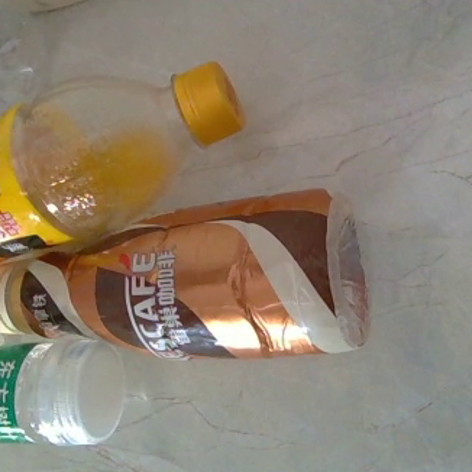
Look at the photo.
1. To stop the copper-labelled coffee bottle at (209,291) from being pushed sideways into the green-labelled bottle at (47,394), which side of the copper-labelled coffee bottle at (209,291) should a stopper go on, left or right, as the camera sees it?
left
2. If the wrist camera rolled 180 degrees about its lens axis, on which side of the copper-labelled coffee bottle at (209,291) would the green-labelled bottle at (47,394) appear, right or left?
right
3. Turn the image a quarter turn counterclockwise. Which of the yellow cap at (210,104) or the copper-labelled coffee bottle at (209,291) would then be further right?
the copper-labelled coffee bottle
